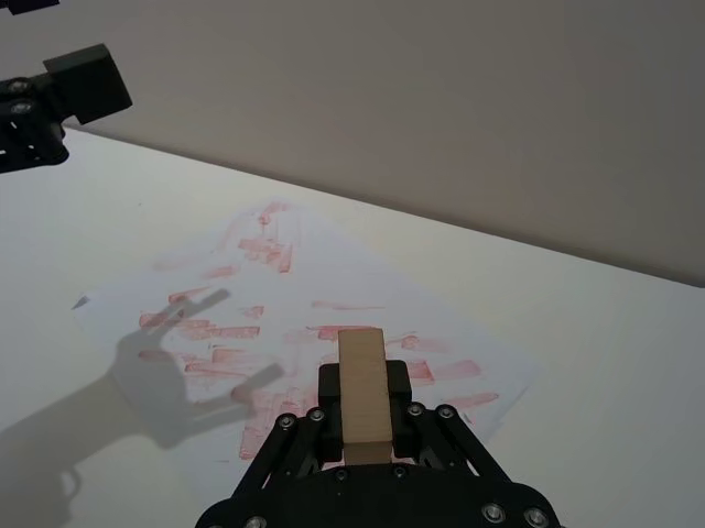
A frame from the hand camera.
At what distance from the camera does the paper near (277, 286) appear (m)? About 0.349 metres.
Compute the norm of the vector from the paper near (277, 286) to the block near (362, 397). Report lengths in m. They're about 0.210 metres apart.
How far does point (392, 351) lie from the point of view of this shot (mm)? Around 304 millimetres.
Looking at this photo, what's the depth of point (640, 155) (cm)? The camera is 29.9 centimetres from point (640, 155).
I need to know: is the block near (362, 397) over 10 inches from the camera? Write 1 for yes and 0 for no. 0
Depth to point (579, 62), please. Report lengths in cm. 27.8 centimetres from the camera.
